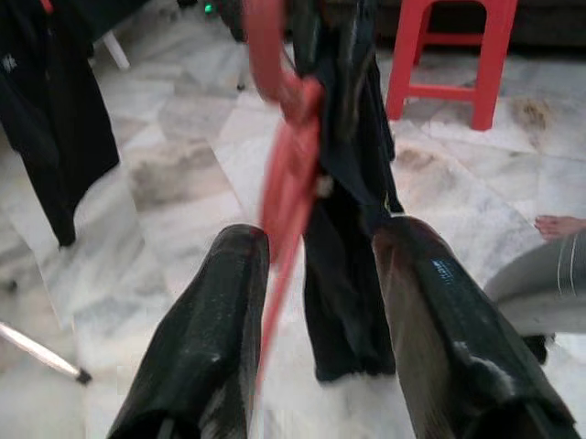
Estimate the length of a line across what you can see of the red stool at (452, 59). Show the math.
Actual span ≈ 29.0 cm
Edges: (395, 50), (503, 67)
Span in the image = √((503 - 395)² + (67 - 50)²) = 109 px
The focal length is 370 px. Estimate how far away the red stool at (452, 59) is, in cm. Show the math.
Depth = focal length × actual span / span in the image = 370 × 29.0 / 109 = 98.4 cm
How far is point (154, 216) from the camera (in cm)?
111.4
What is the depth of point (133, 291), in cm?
96.9
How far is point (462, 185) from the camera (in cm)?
102.2
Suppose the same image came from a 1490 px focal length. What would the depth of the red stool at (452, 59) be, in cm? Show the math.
Depth = focal length × actual span / span in the image = 1490 × 29.0 / 109 = 396.4 cm
